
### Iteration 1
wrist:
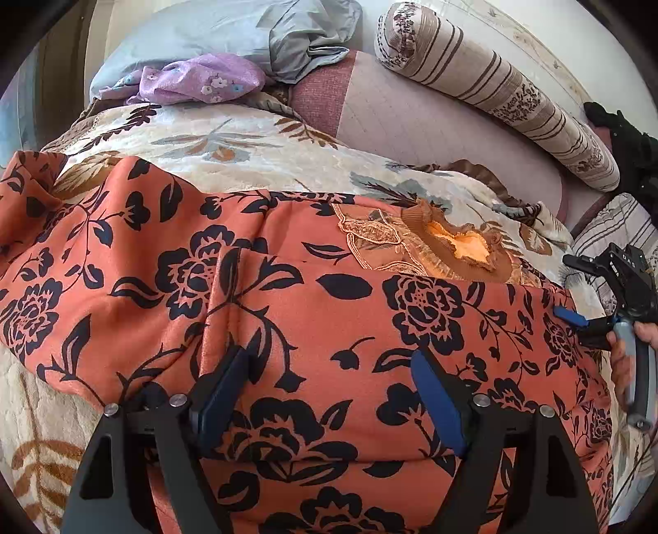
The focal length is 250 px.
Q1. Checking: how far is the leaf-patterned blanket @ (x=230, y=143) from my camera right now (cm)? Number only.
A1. 27.1

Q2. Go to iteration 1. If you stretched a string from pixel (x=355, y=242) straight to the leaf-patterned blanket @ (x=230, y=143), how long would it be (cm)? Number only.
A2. 22.1

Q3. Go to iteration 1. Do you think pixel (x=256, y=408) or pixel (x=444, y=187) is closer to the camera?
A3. pixel (x=256, y=408)


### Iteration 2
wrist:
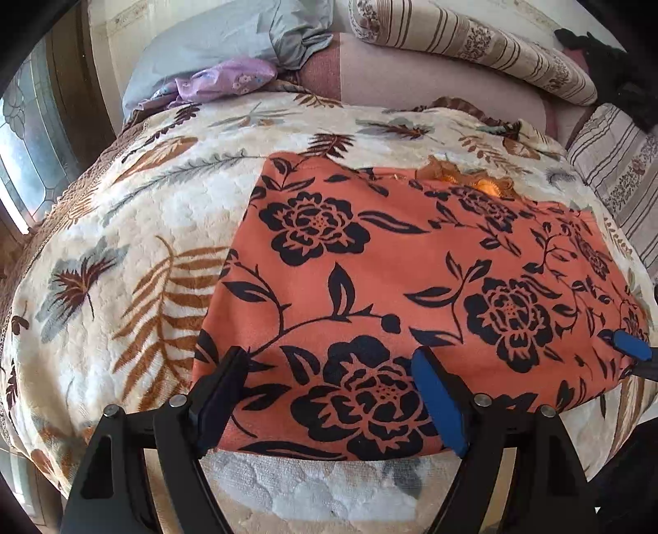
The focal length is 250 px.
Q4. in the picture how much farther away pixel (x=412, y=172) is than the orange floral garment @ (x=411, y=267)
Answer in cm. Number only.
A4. 9.7

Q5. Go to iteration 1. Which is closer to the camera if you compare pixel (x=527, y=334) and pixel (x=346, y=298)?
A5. pixel (x=346, y=298)

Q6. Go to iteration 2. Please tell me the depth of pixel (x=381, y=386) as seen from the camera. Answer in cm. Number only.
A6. 11.0

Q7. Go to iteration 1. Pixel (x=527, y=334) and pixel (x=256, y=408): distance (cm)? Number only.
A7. 22.9

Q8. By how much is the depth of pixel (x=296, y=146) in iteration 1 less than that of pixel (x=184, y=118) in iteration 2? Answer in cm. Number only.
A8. 10.1

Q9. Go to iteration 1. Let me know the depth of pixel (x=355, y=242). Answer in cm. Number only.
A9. 19.2

